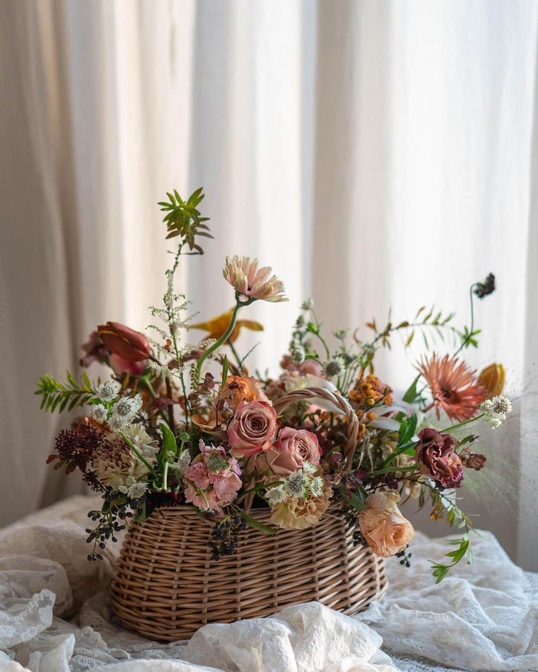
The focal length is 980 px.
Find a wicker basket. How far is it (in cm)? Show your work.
Position in the image: (241, 579)
Edge pixels: (112, 595), (368, 548)
Apparent span = sqrt((368 - 112)^2 + (595 - 548)^2) = 260 px
True span ≈ 29.6 cm
Distance from the camera = focal length * true span / apparent span = 980 * 29.6 / 260 = 111.6 cm
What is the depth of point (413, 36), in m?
1.482
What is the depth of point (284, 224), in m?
1.637
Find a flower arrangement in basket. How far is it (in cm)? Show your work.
Position in the image: (264, 448)
Edge pixels: (49, 458), (503, 418)
Apparent span = sqrt((503 - 49)^2 + (458 - 418)^2) = 456 px
True span ≈ 51.5 cm
Distance from the camera = focal length * true span / apparent span = 980 * 51.5 / 456 = 110.7 cm
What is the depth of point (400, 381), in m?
1.536
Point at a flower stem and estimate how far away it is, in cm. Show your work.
Position in the image: (223, 335)
Edge pixels: (196, 376), (249, 299)
Apparent span = sqrt((249 - 196)^2 + (376 - 299)^2) = 93 px
True span ≈ 10.2 cm
Distance from the camera = focal length * true span / apparent span = 980 * 10.2 / 93 = 107.5 cm
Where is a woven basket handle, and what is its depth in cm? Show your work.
Position in the image: (334, 401)
Edge pixels: (294, 390), (357, 435)
Apparent span = sqrt((357 - 294)^2 + (435 - 390)^2) = 77 px
True span ≈ 8.6 cm
Distance from the camera = focal length * true span / apparent span = 980 * 8.6 / 77 = 109.5 cm
